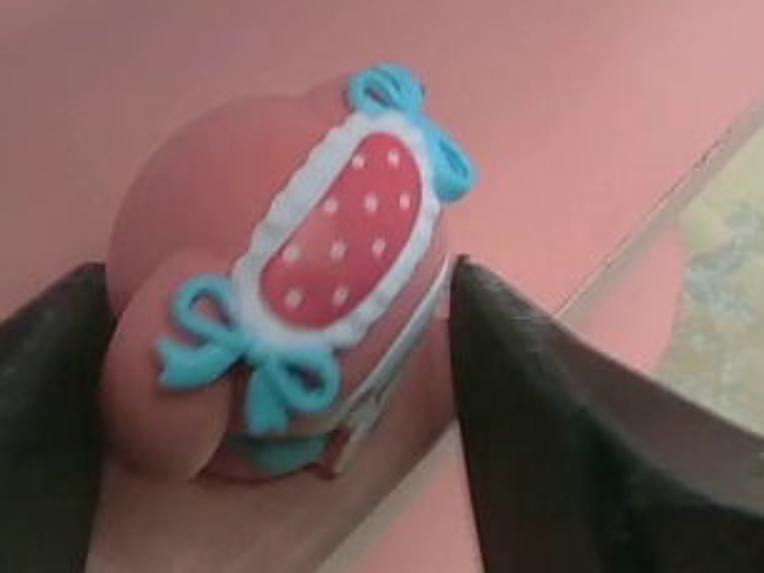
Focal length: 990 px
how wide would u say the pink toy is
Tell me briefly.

0.043 m wide.

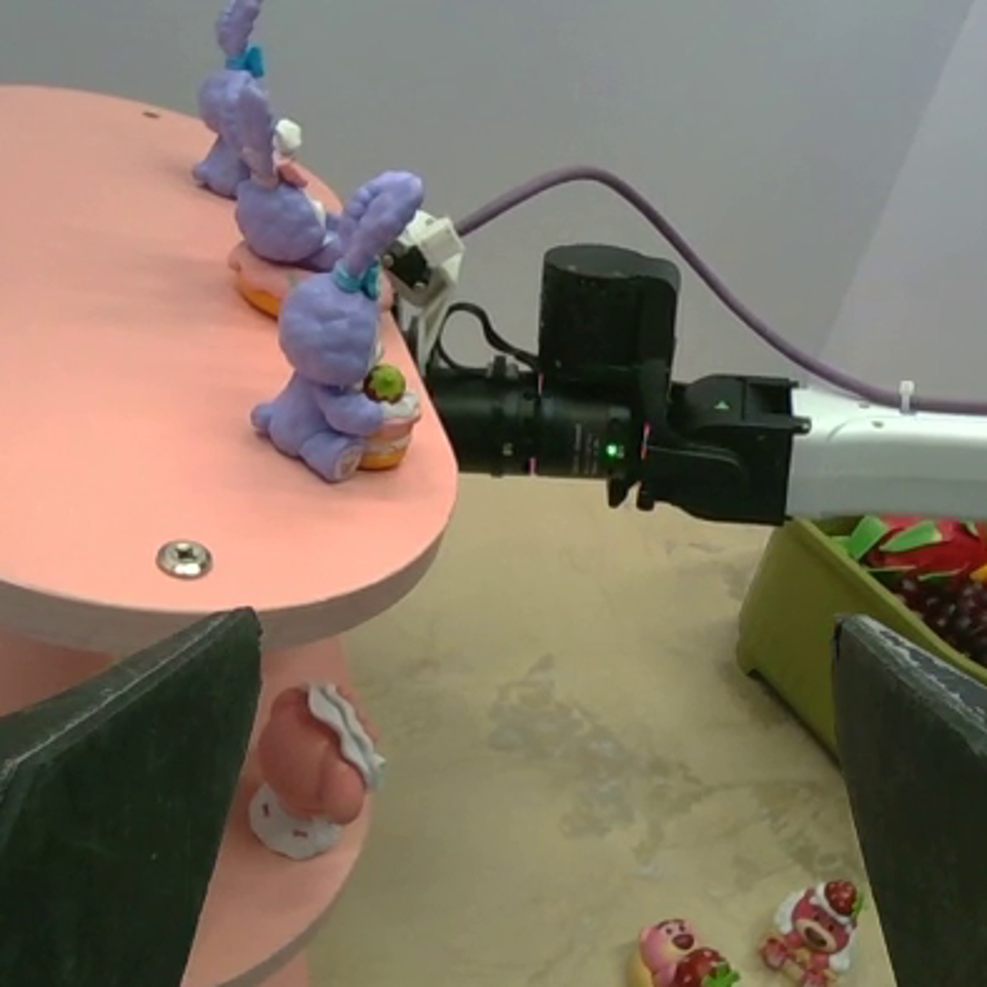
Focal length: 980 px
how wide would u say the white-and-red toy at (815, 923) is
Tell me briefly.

0.047 m wide.

